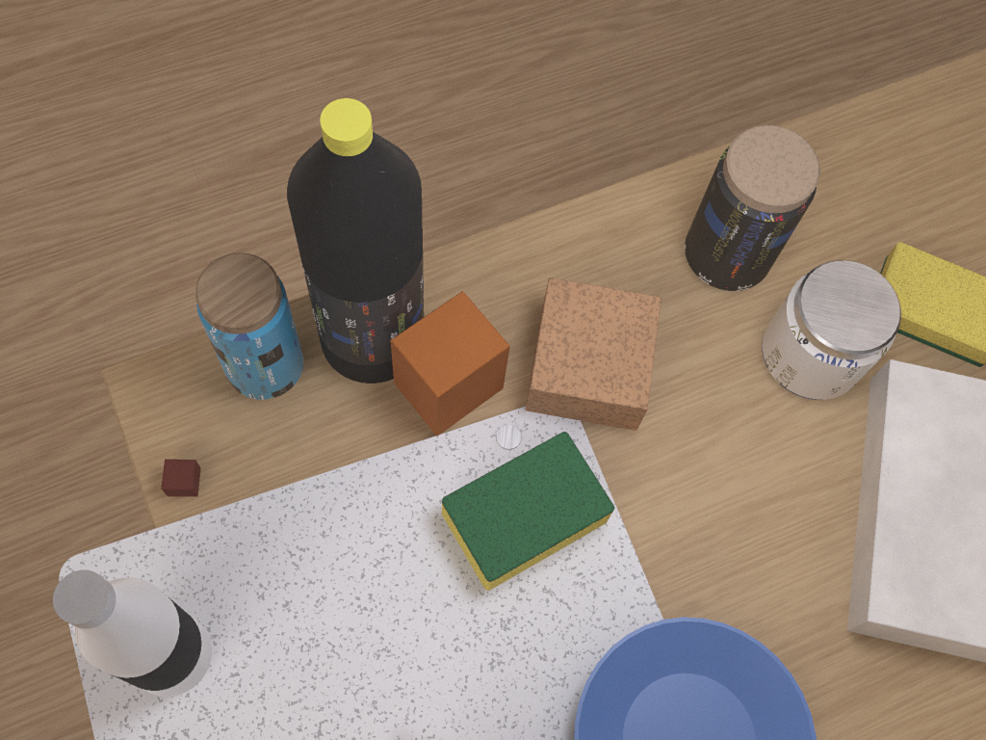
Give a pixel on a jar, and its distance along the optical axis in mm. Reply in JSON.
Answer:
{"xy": [751, 206], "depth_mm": 847}

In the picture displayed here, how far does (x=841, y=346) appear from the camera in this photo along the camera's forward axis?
0.85 metres

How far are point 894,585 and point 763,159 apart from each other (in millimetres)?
338

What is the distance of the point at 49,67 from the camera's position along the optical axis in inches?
70.98

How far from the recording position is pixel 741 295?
0.97m

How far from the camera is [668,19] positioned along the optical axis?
6.251 ft

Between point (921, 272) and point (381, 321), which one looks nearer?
point (381, 321)

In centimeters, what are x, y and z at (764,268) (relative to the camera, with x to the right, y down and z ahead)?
(23.0, -8.6, 93.5)

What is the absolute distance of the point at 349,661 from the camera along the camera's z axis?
0.83 metres

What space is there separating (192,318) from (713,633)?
1.06 meters

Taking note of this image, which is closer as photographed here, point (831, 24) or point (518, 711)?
point (518, 711)

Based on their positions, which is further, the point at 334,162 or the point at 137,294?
the point at 137,294

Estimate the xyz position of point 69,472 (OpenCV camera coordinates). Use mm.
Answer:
(-593, 144, 1548)

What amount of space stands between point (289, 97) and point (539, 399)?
43.14 inches

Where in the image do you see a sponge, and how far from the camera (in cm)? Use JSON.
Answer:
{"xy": [526, 510], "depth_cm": 84.2}

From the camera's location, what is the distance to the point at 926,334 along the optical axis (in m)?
0.95

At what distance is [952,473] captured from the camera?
86.8cm

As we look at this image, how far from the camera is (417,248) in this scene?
2.502ft

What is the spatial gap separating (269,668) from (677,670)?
0.31m
